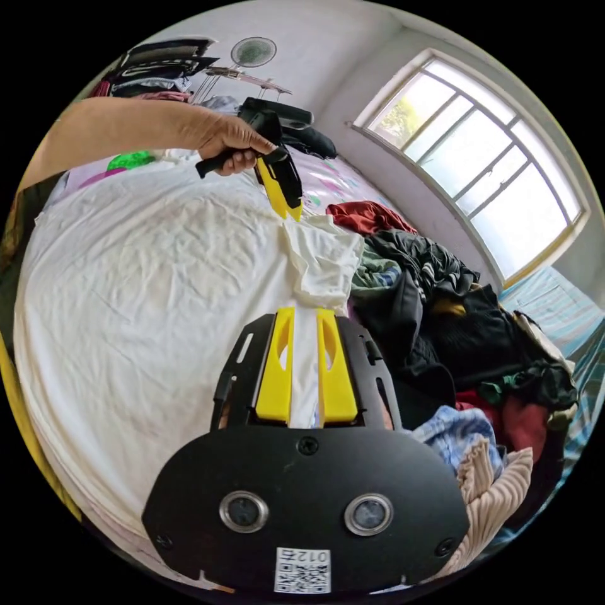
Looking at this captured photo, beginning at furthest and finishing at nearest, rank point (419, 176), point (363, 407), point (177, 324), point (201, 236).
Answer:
point (419, 176), point (201, 236), point (177, 324), point (363, 407)

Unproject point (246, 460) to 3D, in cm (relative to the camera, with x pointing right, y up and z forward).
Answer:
(-1.7, -4.4, 3.9)

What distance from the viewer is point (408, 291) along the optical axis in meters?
0.311

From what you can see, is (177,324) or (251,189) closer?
(177,324)

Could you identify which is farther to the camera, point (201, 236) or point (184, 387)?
point (201, 236)

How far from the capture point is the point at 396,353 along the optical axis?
29.1cm

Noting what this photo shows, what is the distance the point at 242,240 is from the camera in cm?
26.5

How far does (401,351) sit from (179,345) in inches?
13.09

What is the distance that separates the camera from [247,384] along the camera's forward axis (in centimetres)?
6.7

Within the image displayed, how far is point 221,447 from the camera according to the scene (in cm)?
4.1

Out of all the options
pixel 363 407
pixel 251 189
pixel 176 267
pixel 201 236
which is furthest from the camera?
pixel 251 189

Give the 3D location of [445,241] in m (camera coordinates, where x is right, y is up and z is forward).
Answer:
(1.429, 0.681, 1.382)

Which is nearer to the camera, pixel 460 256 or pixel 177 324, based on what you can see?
pixel 177 324

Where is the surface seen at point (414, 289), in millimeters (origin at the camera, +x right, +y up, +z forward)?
(223, 38, 315)

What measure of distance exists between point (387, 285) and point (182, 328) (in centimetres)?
35.6

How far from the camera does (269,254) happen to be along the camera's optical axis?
0.912ft

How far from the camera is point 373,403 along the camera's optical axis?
0.061 m

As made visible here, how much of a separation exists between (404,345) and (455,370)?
23.9 cm

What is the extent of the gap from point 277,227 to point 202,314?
0.226m

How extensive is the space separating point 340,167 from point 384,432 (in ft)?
5.303

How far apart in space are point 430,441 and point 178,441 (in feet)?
0.898

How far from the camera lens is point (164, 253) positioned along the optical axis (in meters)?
0.185

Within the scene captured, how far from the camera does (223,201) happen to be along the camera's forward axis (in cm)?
28.5
